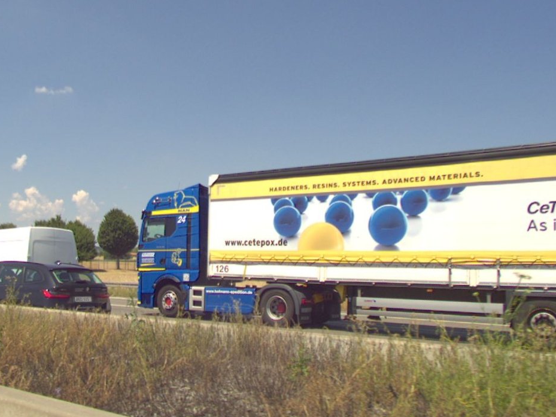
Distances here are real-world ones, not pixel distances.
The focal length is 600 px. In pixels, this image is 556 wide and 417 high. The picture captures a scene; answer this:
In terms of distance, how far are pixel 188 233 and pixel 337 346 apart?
6792mm

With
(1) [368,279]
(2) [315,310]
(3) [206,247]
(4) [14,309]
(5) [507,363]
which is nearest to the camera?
(4) [14,309]

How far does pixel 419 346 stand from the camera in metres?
12.8

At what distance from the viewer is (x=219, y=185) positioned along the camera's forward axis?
55.0 feet

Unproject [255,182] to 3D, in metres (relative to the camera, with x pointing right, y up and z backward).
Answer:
(-0.60, 0.68, -16.03)

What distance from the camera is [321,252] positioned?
14.9 metres

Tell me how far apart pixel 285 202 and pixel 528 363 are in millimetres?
6879

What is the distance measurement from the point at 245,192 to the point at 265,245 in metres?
1.52

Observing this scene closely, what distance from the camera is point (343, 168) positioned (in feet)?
48.7

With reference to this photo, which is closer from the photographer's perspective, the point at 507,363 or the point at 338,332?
the point at 507,363

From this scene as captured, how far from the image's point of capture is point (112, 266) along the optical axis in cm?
1057

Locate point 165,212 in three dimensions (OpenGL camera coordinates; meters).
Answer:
(-3.30, -0.10, -17.42)

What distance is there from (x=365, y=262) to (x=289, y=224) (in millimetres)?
2145

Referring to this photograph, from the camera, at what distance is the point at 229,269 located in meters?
17.1

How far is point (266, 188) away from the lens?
1585 centimetres

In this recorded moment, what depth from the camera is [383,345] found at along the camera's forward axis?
1216 centimetres

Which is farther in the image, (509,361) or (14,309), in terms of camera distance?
(509,361)

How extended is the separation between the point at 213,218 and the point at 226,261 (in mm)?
1361

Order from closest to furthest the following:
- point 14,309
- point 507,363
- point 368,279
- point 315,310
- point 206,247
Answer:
point 14,309
point 507,363
point 368,279
point 315,310
point 206,247

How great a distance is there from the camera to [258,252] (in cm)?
1573

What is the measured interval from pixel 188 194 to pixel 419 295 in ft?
22.8

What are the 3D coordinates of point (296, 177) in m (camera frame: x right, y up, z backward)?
(0.43, 0.73, -15.44)
